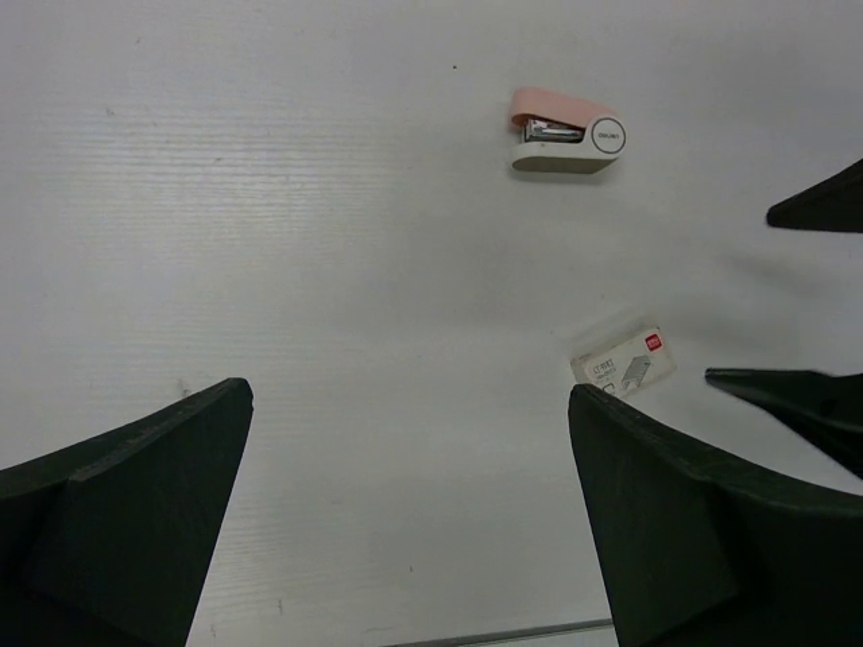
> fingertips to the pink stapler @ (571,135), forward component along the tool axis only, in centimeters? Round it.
19 centimeters or so.
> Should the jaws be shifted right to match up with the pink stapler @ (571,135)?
yes
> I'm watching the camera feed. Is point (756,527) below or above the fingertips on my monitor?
In the image, point (756,527) is below the fingertips.
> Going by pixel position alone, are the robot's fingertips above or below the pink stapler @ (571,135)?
The robot's fingertips appear below the pink stapler @ (571,135) in the camera image.
